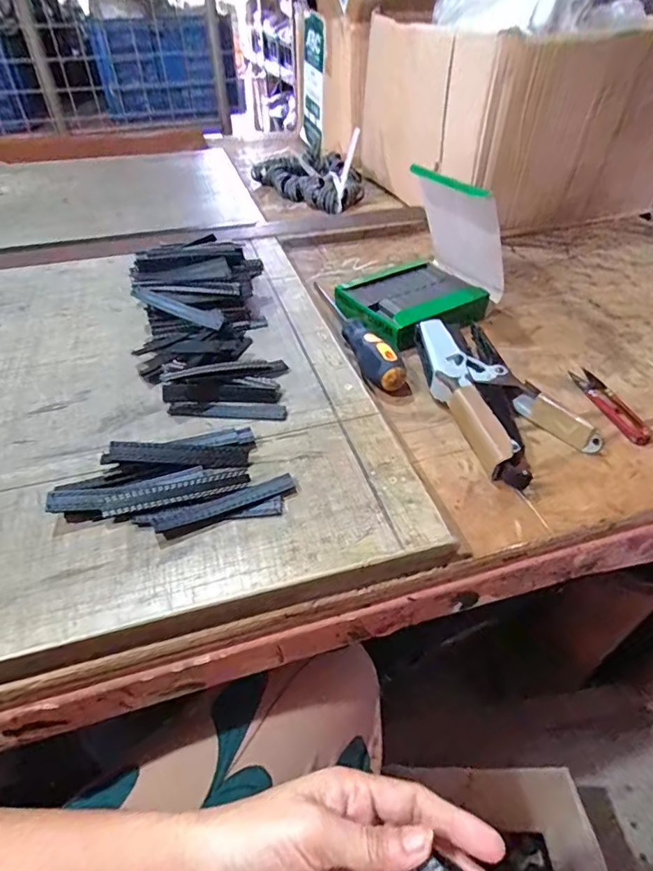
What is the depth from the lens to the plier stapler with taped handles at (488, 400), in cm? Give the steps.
Edges: (417, 324), (599, 451)
Actual size across the line of sight ≈ 18.8 cm
Apparent size = √((599 - 417)² + (451 - 324)²) = 222 px
Focal length ≈ 500 px
Depth = focal length · actual size / apparent size = 500 · 18.8 / 222 = 42.3 cm
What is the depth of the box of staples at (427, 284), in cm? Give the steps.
Edges: (487, 189), (390, 344)
Actual size across the line of sight ≈ 18.6 cm
Apparent size = √((487 - 390)² + (344 - 189)²) = 183 px
Depth = focal length · actual size / apparent size = 500 · 18.6 / 183 = 50.8 cm
